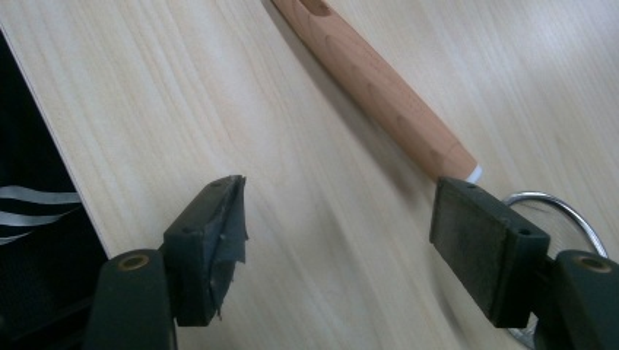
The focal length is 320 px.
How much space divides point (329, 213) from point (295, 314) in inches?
1.69

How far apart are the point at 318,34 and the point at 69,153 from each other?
108 mm

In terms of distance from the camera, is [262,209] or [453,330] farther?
[453,330]

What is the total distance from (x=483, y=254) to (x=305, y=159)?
0.08m

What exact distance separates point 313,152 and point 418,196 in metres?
0.06

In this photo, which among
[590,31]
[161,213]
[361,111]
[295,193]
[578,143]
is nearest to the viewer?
[161,213]

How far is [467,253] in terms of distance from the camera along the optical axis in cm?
8.4

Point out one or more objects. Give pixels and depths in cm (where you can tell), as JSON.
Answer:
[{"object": "handle", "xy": [380, 88], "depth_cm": 14.1}, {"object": "ring", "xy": [549, 209]}]

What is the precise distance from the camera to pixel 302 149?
0.14 metres

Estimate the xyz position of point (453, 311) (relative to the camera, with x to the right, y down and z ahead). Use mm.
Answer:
(70, 67, 153)

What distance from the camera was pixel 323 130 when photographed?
0.14 m

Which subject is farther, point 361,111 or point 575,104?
point 575,104

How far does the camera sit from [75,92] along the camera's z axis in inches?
4.34

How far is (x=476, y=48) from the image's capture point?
198mm

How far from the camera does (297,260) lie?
12.9cm

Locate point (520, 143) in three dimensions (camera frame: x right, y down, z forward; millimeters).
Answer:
(132, -19, 197)

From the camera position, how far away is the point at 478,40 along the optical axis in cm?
20.0

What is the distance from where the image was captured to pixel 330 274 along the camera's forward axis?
13.4cm
